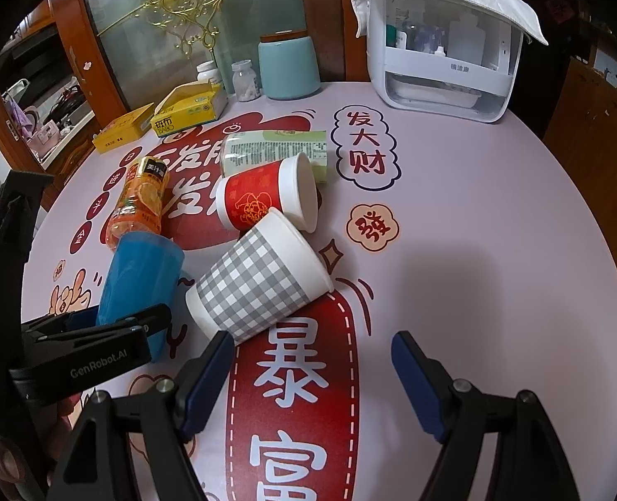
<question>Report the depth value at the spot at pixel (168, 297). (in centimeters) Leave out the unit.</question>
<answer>18.5</answer>
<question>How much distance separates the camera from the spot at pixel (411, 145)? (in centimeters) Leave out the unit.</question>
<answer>30.1</answer>
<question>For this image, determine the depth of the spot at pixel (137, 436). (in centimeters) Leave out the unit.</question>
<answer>13.7</answer>
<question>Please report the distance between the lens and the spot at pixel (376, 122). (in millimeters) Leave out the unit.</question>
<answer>341</answer>
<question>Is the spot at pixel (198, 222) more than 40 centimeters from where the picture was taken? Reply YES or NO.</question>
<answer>NO</answer>
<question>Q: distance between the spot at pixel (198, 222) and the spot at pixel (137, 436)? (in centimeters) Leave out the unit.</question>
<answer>22.7</answer>
